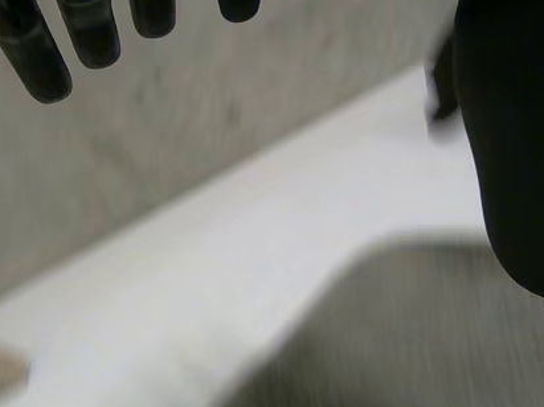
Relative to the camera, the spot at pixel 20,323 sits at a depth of 20.2 inches.
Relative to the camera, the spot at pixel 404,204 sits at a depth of 16.8 inches.
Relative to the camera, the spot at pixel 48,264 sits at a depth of 25.1 inches.
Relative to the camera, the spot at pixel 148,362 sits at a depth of 13.8 inches.
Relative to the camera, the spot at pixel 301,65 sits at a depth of 31.4 inches.
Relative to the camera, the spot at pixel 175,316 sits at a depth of 15.6 inches.
